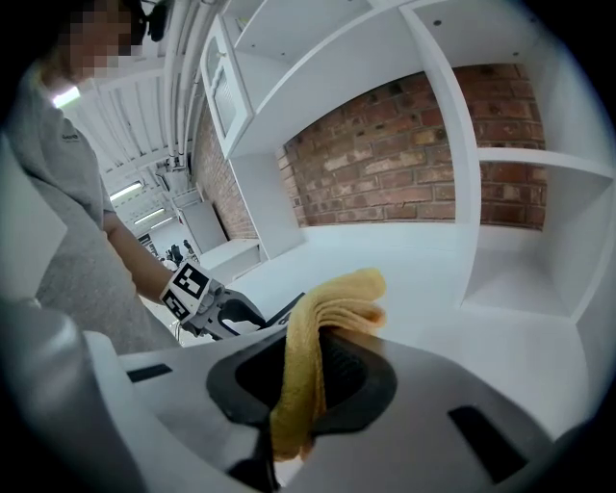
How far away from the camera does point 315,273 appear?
0.46 m

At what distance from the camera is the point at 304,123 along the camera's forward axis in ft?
1.43

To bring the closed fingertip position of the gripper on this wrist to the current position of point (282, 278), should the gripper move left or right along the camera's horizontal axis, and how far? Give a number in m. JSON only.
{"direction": "left", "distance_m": 0.078}

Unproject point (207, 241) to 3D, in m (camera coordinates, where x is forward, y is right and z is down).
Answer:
(2.085, -1.613, -0.183)

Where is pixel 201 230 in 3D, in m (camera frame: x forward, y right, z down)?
(2.013, -1.680, -0.349)

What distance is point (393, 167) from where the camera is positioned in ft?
1.34

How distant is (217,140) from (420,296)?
75.23 inches

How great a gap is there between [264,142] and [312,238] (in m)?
0.49

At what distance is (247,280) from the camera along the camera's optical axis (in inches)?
22.37

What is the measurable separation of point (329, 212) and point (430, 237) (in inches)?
17.84

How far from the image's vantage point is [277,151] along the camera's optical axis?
2.367ft

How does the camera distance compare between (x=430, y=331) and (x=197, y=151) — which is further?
(x=197, y=151)

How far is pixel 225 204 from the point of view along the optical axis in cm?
175.5

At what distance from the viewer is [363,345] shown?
6.8 centimetres

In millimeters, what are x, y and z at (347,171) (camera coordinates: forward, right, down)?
(529, 163, -323)

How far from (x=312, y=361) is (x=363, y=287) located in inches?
2.53

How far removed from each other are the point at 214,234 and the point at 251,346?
2.59 metres

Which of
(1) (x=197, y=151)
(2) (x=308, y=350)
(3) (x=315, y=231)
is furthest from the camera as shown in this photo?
(1) (x=197, y=151)

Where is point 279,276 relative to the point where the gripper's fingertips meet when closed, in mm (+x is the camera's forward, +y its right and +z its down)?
(407, -92, 35)

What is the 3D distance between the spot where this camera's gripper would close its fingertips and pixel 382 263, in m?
0.36

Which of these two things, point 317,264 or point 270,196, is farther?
point 270,196

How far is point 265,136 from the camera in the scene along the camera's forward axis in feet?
1.47

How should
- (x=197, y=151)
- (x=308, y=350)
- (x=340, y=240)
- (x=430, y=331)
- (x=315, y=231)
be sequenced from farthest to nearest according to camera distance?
1. (x=197, y=151)
2. (x=315, y=231)
3. (x=340, y=240)
4. (x=430, y=331)
5. (x=308, y=350)

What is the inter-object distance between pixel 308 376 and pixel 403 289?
11.54 inches

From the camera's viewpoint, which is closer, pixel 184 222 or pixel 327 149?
pixel 327 149

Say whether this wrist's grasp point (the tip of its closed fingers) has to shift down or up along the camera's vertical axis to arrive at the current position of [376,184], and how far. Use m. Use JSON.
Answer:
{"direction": "up", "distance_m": 0.304}

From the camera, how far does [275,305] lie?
14.60 inches
